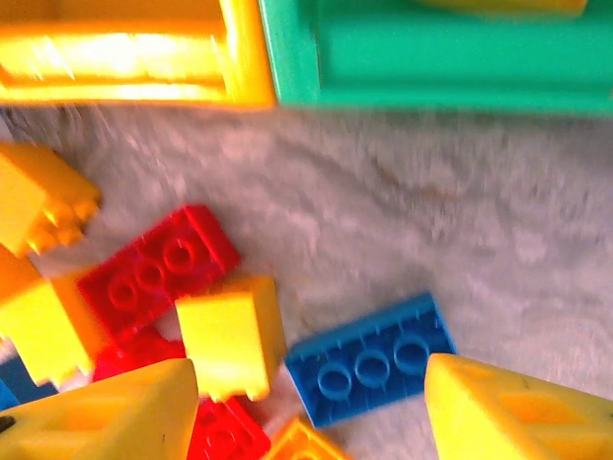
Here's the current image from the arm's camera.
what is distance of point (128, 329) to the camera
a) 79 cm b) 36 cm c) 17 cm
c
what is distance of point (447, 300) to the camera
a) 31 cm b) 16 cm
b
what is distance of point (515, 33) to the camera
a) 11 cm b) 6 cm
a
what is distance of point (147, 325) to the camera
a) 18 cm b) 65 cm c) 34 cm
a
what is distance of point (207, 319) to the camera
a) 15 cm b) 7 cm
a
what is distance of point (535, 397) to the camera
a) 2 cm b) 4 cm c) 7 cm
c
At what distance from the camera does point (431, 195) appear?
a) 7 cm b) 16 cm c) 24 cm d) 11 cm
b
